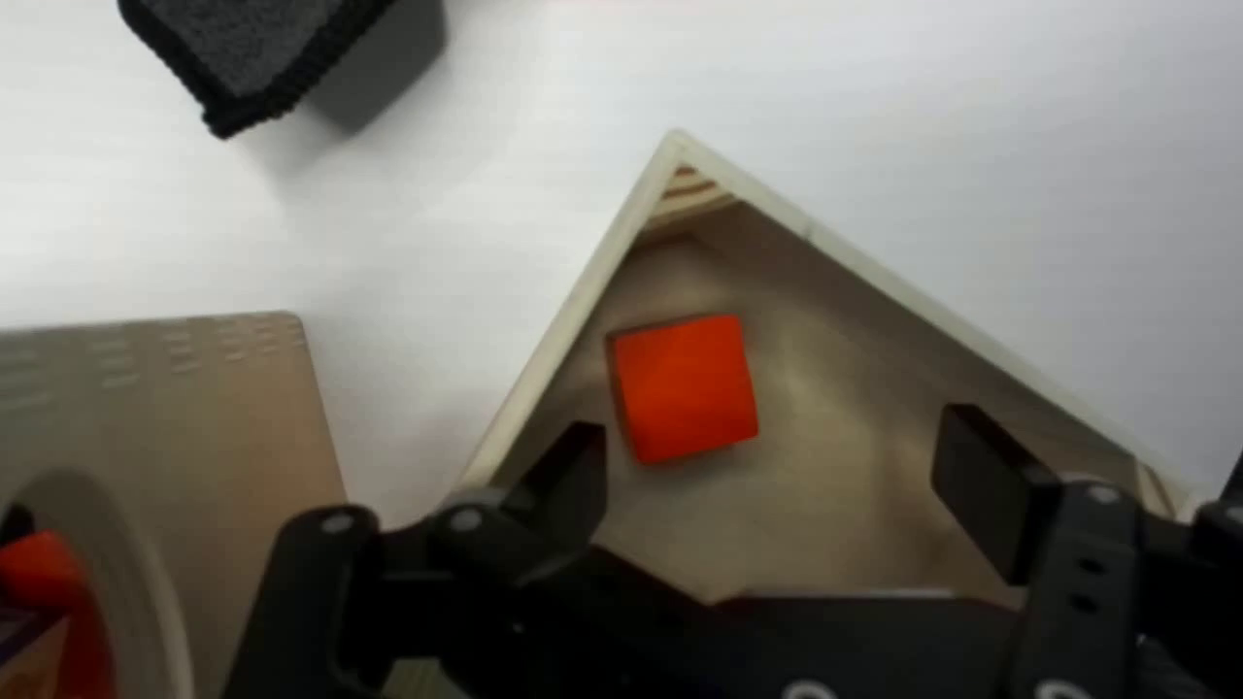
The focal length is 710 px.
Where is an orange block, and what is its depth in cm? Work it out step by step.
Location: (684, 388)
Edge pixels: (614, 402), (751, 377)
Size in the image = √((751 - 614)² + (402 - 377)²) = 139 px
True size ≈ 3.5 cm
Distance = focal length · true size / size in the image = 710 · 3.5 / 139 = 17.9 cm
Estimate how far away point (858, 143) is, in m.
0.197
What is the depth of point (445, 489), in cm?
19.0
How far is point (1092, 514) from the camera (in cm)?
11.2
